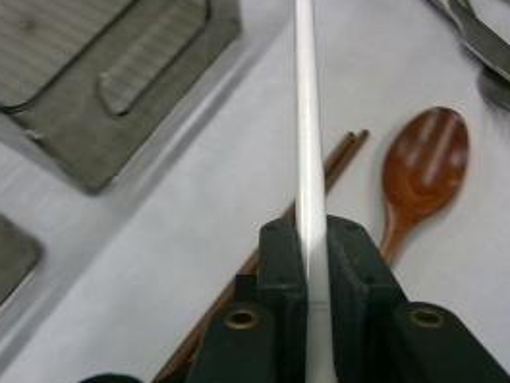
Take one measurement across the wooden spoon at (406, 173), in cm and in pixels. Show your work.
True size ≈ 3.8 cm
Edge pixels: (387, 155), (442, 206)
Apparent size = √((442 − 387)² + (206 − 155)²) = 75 px
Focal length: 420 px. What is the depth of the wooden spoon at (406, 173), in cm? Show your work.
Depth = focal length × true size / apparent size = 420 × 3.8 / 75 = 21.3 cm
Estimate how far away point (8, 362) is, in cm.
20.0
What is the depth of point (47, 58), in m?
0.269
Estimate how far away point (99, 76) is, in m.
0.185
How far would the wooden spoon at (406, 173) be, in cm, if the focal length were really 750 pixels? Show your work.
Depth = focal length × true size / apparent size = 750 × 3.8 / 75 = 38.0 cm
